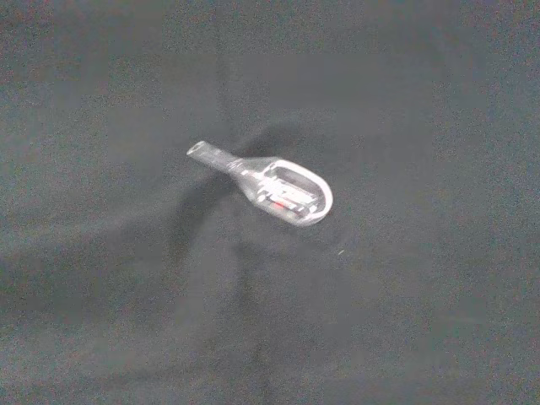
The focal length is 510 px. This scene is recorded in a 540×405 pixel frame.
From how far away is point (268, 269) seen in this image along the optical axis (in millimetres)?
329

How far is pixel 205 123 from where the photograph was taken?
39.5 cm

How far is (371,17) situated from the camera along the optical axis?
1.682 feet

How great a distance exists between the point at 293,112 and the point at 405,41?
0.16m

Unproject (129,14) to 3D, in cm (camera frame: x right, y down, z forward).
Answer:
(-12.4, -16.5, 45.3)

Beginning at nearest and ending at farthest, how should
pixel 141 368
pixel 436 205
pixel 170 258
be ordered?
pixel 141 368, pixel 170 258, pixel 436 205

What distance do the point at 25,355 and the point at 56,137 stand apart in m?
0.15

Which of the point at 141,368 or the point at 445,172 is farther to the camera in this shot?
the point at 445,172

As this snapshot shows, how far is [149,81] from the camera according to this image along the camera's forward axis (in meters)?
0.41

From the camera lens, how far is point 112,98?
39.2 centimetres

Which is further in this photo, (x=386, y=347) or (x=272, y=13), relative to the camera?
(x=272, y=13)

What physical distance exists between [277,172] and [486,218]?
15.8cm

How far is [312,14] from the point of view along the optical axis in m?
0.50

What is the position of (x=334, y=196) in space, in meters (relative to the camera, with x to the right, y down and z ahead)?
(0.045, -0.005, 0.372)

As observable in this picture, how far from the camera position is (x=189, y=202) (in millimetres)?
350

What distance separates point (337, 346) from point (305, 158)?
0.15 meters

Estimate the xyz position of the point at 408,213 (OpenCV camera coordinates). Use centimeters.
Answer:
(9.9, 0.8, 37.3)

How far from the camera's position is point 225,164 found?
14.59 inches

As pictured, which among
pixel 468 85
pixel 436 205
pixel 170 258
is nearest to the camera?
pixel 170 258

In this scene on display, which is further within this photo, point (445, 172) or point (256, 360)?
point (445, 172)

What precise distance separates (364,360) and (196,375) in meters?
0.10

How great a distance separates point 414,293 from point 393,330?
3.2 centimetres

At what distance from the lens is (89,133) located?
0.37 m
